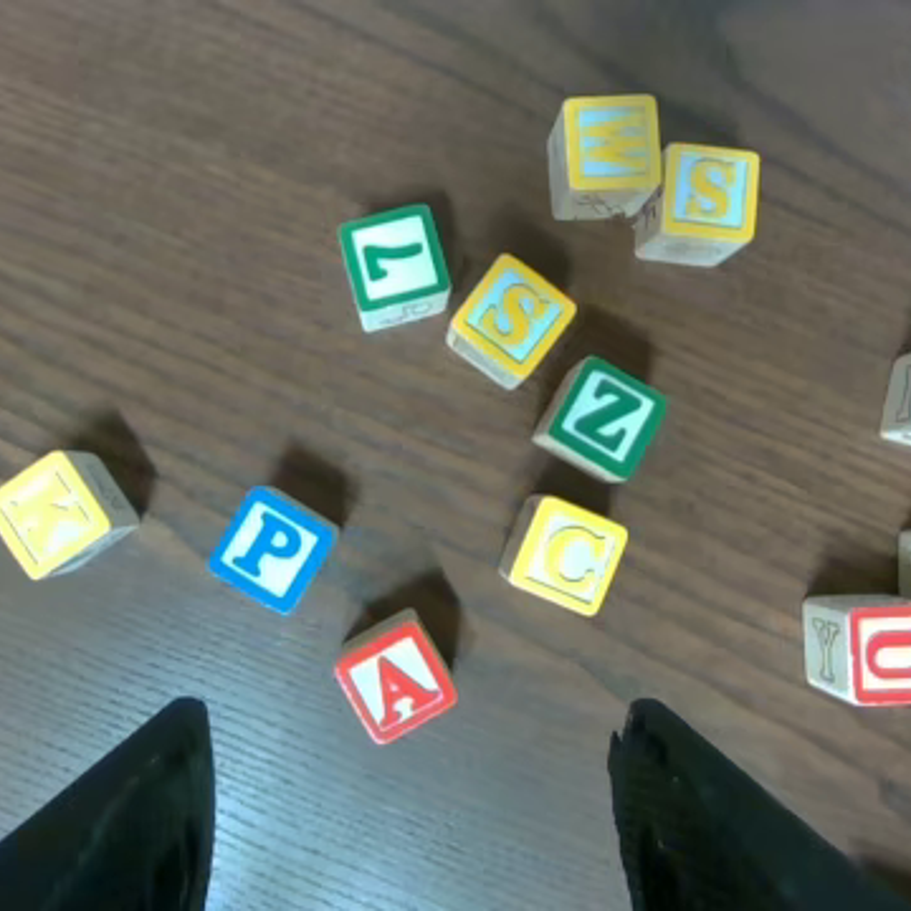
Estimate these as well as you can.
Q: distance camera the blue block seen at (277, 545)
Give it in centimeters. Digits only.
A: 25.5
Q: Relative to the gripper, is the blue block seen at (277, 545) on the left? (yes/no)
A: yes
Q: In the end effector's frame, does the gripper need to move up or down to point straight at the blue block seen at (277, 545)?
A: down
